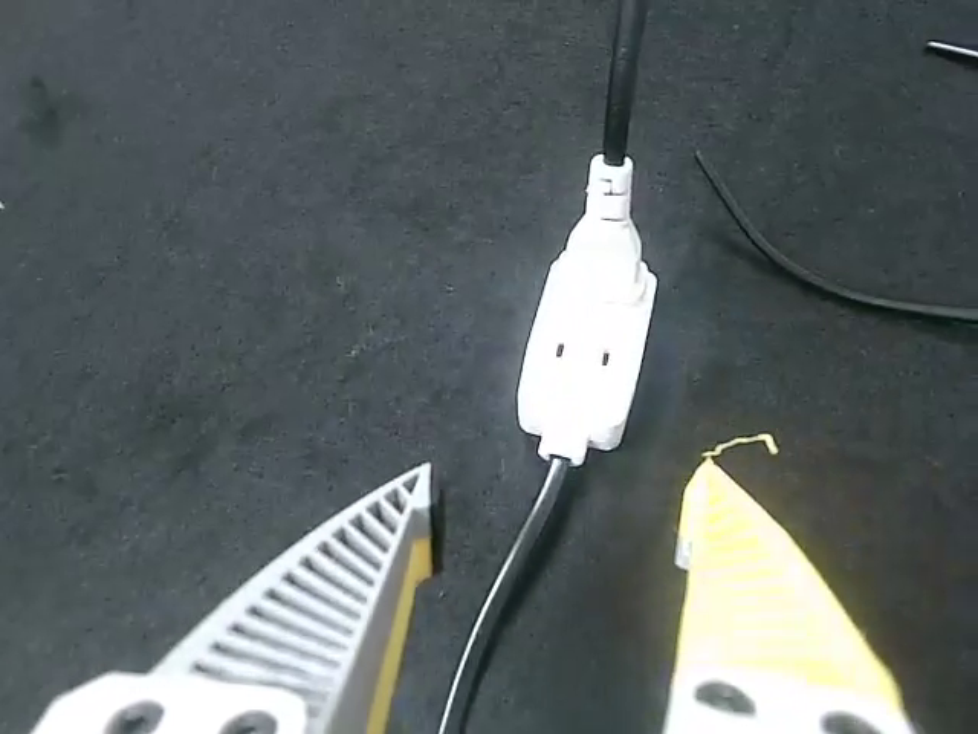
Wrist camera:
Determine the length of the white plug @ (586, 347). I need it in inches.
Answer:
2.8 inches
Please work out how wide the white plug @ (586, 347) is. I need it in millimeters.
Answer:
28 millimeters
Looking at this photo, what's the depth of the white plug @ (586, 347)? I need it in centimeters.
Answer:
17.5 centimeters
